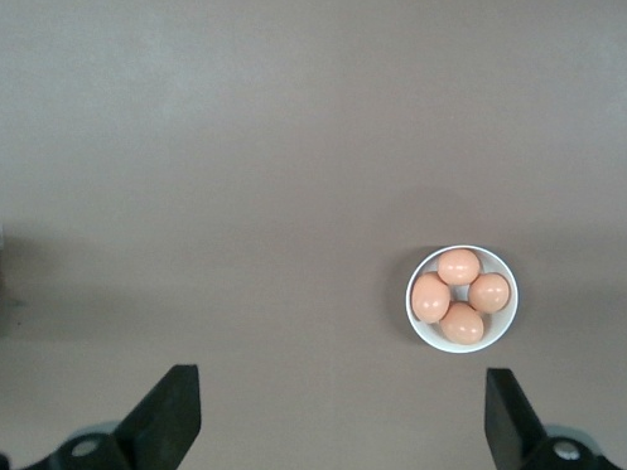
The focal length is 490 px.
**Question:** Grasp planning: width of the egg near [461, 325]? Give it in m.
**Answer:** 0.043 m

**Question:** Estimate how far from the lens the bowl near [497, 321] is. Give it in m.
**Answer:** 0.527 m

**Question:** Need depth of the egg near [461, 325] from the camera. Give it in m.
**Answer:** 0.508 m

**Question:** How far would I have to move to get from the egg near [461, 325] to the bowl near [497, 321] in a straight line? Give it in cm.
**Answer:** 4.7 cm

